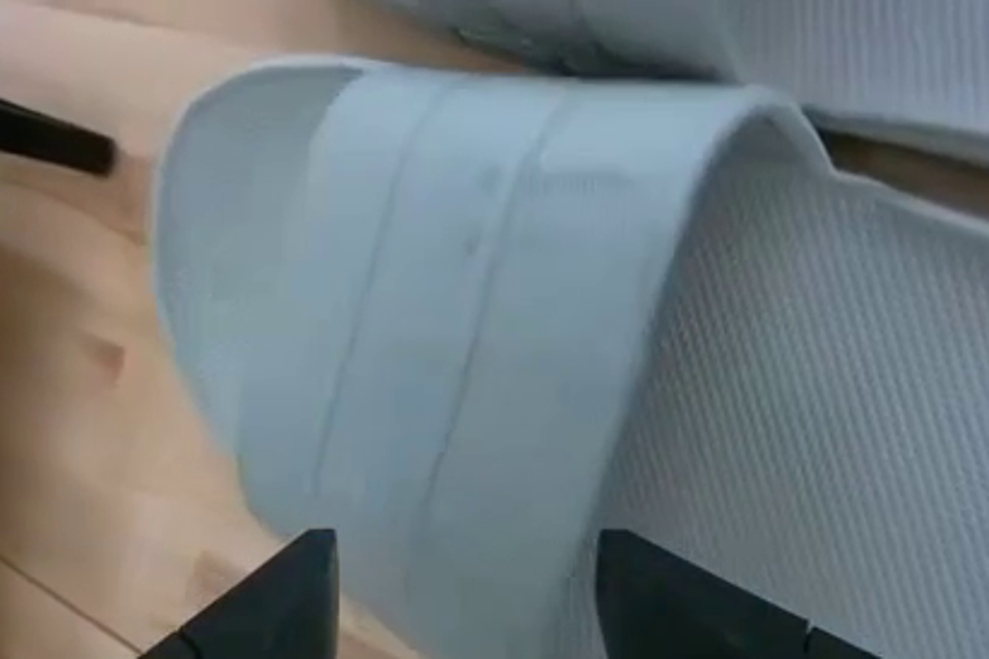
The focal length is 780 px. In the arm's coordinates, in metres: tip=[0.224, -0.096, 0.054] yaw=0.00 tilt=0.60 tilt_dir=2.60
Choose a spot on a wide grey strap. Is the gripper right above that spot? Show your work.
Wide grey strap: at (441, 361)
Spot straight below the gripper: (506, 551)
Offset right in the image ≈ -0.011 m
Offset up in the image ≈ 0.028 m
Image right, in the arm's axes = (cos(yaw), sin(yaw)) = (cos(0.00), sin(0.00)) = (1.000, 0.000)
Image up, in the arm's axes = (-sin(yaw), cos(yaw)) = (0.000, 1.000)
Move = offset right × image right + offset up × image up = -0.011 × (1.000, 0.000) + 0.028 × (0.000, 1.000) = (-0.011, 0.028) m
Goal = tip + move = (0.224, -0.096) + (-0.011, 0.028) = (0.213, -0.068) m
Length of the move = √((-0.011)² + 0.028²) = 0.030 m
Lined up (within 0.02 m)? 0.030 ≥ 0.02, so no
